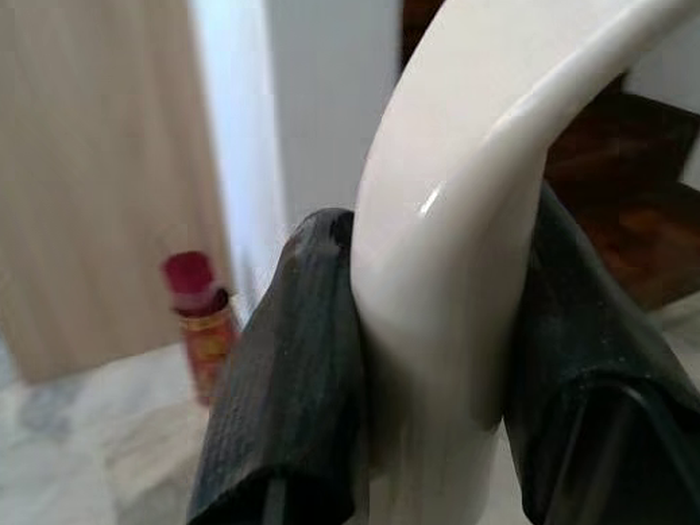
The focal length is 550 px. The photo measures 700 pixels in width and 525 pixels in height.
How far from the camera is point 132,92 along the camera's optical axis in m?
0.902

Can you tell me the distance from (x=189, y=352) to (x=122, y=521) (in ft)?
0.941

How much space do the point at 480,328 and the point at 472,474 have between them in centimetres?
3.5

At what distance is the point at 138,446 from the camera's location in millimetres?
1036

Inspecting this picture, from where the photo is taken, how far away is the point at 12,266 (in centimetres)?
98.5

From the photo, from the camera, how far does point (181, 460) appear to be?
3.310ft

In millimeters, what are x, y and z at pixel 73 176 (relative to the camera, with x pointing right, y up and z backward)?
(-472, 148, -935)

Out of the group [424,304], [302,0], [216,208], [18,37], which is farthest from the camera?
[216,208]

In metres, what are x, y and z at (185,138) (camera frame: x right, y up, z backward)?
(-0.295, 0.224, -0.979)

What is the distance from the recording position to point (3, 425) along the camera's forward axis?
1.087 meters

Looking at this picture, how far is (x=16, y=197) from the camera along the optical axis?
918mm

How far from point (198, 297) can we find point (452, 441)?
915mm

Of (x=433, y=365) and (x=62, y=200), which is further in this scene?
(x=62, y=200)

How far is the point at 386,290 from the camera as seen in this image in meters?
0.061

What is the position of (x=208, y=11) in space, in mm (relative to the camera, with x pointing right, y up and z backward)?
(-214, 381, -813)

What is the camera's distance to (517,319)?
0.066 metres

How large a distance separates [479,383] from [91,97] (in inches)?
38.02

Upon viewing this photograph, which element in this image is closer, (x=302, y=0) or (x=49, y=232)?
(x=302, y=0)

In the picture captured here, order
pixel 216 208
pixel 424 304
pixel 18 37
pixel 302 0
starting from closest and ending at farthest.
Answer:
pixel 424 304 → pixel 302 0 → pixel 18 37 → pixel 216 208

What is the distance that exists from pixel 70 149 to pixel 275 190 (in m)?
0.430

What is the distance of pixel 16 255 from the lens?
97.4cm

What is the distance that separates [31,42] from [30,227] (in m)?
0.311

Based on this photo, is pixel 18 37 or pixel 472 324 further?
pixel 18 37
